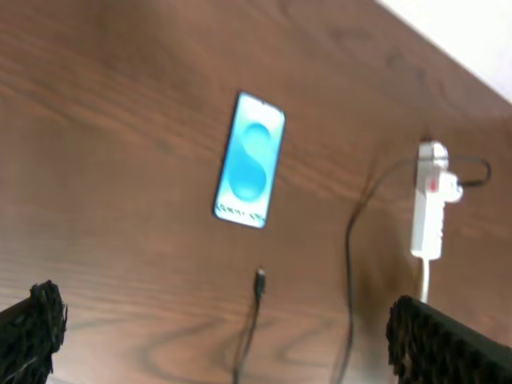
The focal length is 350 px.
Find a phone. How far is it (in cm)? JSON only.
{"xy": [249, 171], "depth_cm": 42.8}
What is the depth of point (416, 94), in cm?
63.9
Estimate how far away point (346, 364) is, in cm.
52.4
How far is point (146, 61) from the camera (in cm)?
37.4
